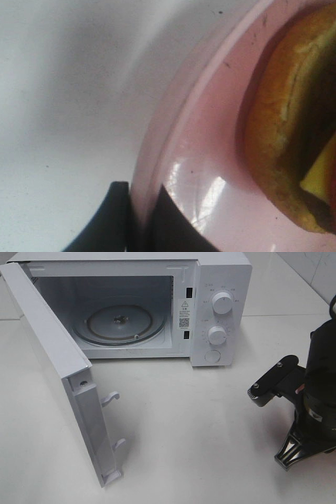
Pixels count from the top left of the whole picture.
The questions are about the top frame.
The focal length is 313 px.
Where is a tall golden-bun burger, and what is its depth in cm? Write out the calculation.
Pixel: (276, 128)
Opposite edges: (290, 28), (290, 218)
Size in pixels = 218 - 28 = 190 px
True size ≈ 7.4 cm
Distance = focal length × true size / size in pixels = 313 × 7.4 / 190 = 12.2 cm
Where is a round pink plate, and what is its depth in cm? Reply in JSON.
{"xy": [210, 141], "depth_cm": 12.1}
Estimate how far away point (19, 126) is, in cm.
16.2
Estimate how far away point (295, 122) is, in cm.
11.4
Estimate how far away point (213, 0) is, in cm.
19.0
